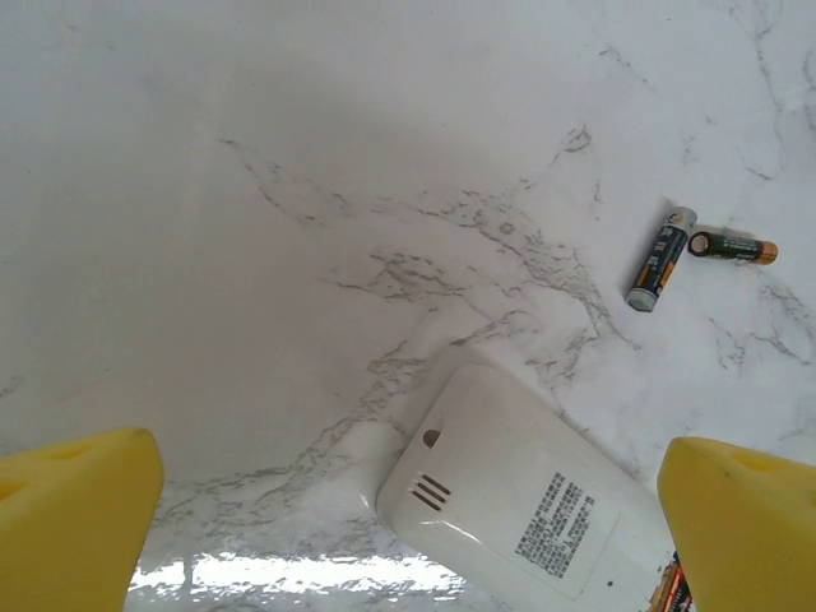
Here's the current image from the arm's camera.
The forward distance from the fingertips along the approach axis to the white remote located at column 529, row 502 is one inch.
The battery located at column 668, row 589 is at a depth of seven inches.
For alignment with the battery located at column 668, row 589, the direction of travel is right.
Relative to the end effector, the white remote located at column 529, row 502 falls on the right.
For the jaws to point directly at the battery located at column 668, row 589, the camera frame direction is down.
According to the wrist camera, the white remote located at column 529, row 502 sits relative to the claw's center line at two inches down.
